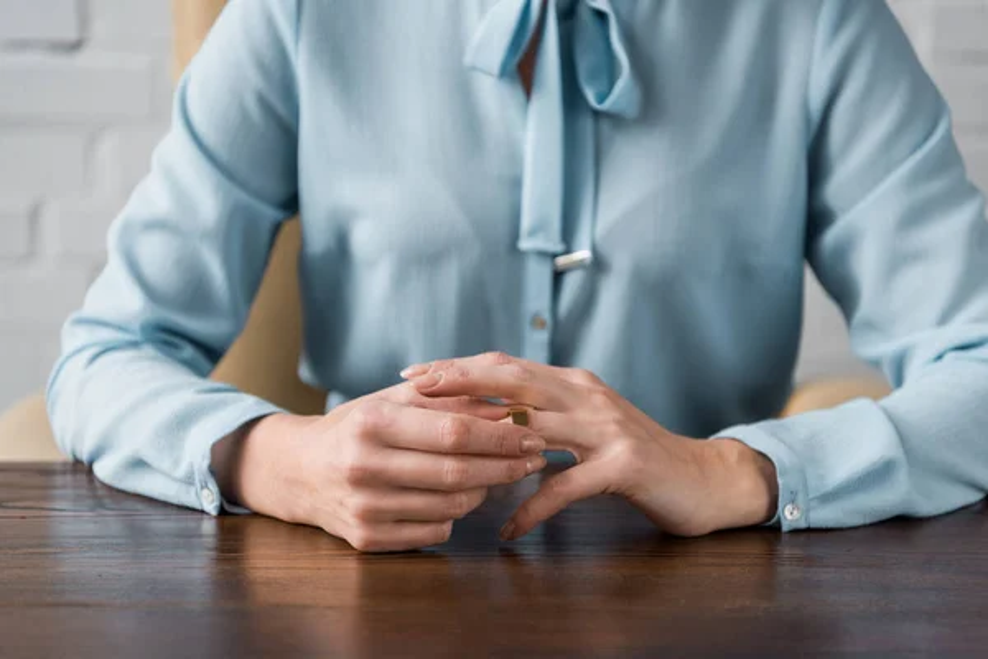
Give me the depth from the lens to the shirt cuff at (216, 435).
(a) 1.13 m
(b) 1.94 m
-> a
